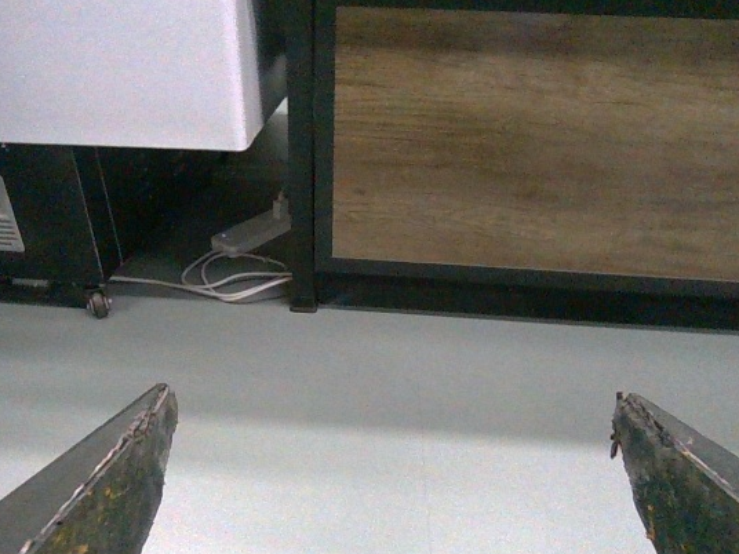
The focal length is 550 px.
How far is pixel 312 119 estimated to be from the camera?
85.7cm

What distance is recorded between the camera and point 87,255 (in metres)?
1.00

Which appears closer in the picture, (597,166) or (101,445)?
(101,445)

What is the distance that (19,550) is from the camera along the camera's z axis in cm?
5.9

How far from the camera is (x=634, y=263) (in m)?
0.97

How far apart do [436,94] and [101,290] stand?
0.69 meters

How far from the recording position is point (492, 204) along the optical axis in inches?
36.24

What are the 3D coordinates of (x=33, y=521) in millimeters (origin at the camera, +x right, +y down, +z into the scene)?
(-40, 29, 63)

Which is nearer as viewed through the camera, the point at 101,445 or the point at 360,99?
the point at 101,445

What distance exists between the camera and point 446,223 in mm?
941

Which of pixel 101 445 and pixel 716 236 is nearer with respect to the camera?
pixel 101 445

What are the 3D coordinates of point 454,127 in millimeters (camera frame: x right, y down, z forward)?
(130, -230, 858)

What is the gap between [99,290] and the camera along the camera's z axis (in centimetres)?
100.7

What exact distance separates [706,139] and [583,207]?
19.6 centimetres

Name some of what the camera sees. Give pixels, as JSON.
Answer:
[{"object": "white power strip", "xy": [251, 234]}, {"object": "grey floor", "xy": [388, 354]}]

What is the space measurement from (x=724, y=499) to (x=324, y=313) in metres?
0.97

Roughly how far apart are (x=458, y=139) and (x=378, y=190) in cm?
15.0

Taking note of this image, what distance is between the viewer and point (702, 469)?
0.08 m
